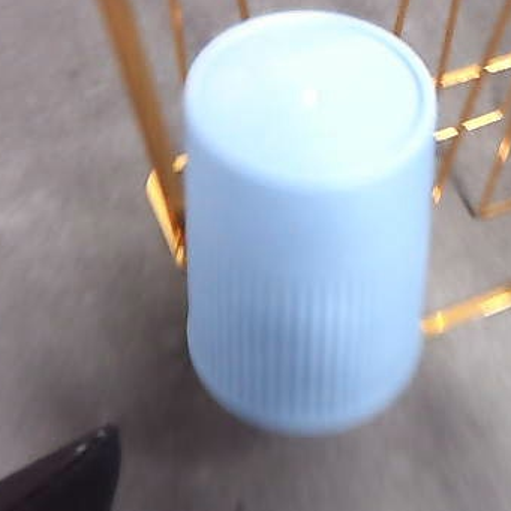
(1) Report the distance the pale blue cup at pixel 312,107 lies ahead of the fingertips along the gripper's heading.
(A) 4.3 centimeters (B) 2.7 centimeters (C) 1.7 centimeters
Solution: A
